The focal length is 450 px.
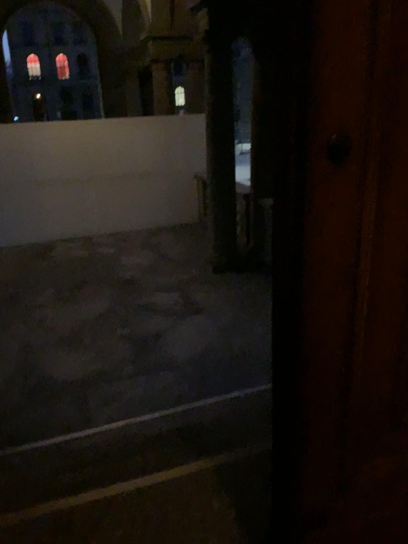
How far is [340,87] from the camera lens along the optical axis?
98 cm

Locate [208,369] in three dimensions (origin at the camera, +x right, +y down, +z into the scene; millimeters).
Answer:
(47, 953, 4164)

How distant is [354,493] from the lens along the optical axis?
1.43 m

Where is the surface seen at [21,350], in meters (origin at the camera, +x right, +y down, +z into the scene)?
(-1.88, 0.87, 4.68)

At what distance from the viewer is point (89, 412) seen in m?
3.63

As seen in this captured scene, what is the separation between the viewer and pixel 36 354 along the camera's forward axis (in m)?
4.58

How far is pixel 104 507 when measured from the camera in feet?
5.97

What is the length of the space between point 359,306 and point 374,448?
53cm

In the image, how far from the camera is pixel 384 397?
1.36 m

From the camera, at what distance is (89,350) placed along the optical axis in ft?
15.2

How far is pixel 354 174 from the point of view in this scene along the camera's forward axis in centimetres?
106

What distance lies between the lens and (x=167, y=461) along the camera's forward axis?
218 centimetres

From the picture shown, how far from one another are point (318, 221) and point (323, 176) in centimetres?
10

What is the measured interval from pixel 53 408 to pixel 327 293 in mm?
3198

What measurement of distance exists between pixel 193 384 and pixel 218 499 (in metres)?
2.09

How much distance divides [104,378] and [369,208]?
3490 mm

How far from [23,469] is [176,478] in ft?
3.29

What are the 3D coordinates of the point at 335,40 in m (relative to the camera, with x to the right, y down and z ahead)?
(0.28, -0.47, 0.94)
